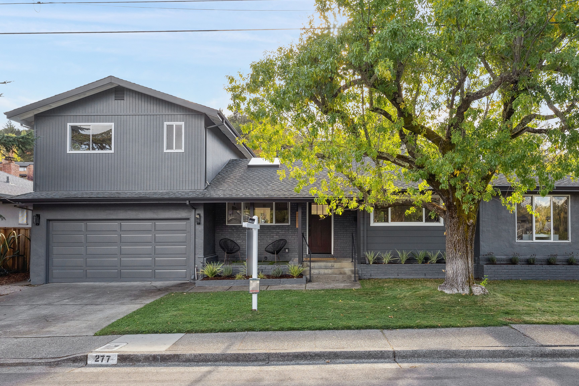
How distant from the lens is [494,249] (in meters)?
13.3

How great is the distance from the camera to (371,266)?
522 inches

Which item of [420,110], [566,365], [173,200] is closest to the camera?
[566,365]

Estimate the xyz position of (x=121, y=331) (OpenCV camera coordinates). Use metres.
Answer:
(-2.93, 2.42, 7.30)

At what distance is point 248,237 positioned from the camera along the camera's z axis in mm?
8546

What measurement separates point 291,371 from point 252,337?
4.54ft

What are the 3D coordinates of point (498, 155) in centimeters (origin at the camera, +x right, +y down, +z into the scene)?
(386, -69, 740)

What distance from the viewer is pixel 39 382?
17.6 feet

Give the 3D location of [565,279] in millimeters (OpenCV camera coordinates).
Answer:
(8818, 2778, 12670)

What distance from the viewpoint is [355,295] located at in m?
10.2

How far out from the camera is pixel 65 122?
46.6 feet

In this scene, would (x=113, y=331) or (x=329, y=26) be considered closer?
(x=113, y=331)

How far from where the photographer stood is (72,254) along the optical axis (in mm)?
13846

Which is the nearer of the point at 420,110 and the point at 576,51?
the point at 576,51

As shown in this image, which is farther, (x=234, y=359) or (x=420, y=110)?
(x=420, y=110)

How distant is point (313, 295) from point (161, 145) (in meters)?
7.40

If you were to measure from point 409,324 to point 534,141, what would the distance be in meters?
4.19

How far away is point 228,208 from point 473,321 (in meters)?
9.98

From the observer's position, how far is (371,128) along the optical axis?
31.8 ft

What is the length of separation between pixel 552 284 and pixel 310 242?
8254 millimetres

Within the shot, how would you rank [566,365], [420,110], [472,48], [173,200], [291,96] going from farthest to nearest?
[173,200] → [420,110] → [291,96] → [472,48] → [566,365]

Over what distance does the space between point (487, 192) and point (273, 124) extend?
4792mm

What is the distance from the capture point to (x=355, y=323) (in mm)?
7373
